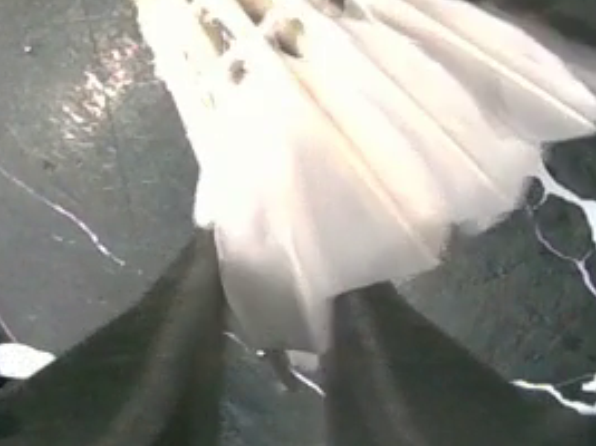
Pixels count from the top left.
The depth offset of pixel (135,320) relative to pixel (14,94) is -91 mm.
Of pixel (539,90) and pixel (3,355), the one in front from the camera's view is pixel (539,90).
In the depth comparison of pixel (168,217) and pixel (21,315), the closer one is pixel (168,217).
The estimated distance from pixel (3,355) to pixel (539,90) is 166 mm.
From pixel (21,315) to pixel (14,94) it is 62 mm.
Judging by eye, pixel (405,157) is 124 mm from the camera.
